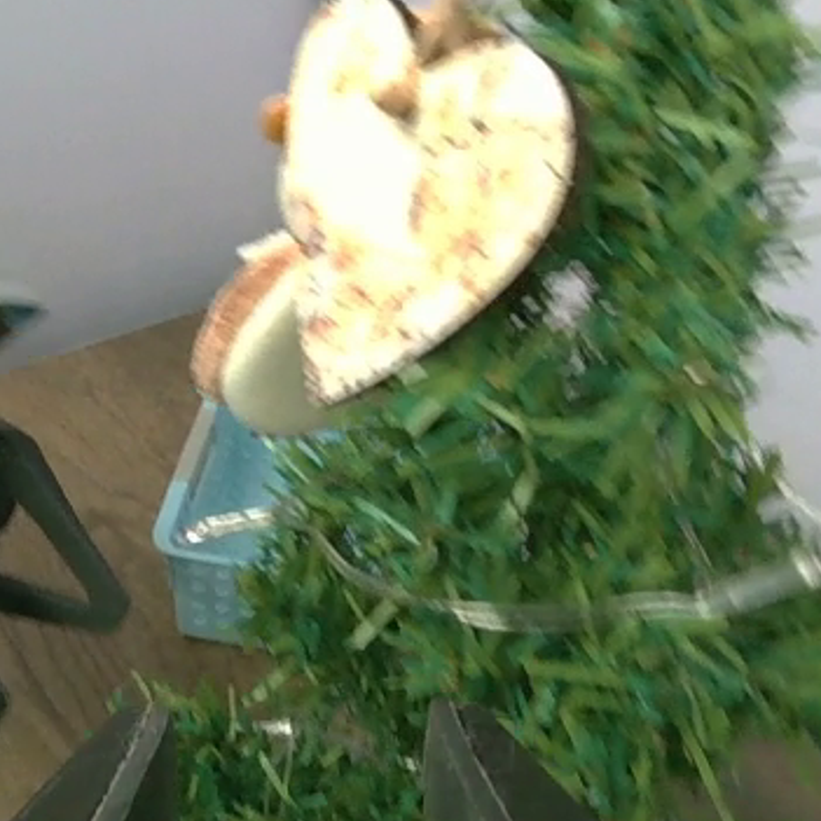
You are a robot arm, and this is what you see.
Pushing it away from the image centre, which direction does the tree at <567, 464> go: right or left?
Right.

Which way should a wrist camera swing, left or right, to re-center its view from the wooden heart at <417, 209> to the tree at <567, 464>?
Right.

